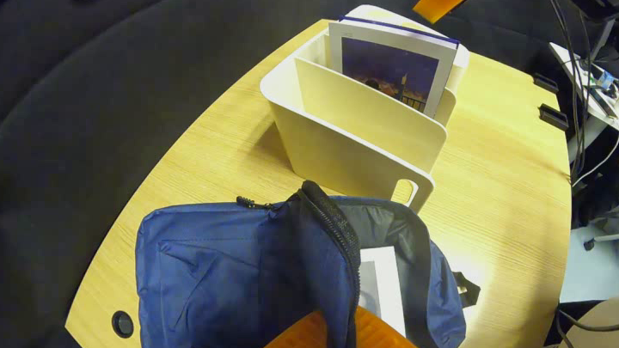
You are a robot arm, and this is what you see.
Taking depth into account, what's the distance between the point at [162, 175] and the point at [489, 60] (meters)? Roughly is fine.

Approximately 0.92 m

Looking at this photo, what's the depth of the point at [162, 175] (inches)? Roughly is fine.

Approximately 19 in

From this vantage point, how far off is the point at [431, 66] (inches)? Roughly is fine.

Approximately 11 in

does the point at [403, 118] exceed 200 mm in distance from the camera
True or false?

True

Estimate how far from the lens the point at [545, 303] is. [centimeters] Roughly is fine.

Approximately 27 cm

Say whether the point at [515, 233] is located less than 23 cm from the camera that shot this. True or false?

False

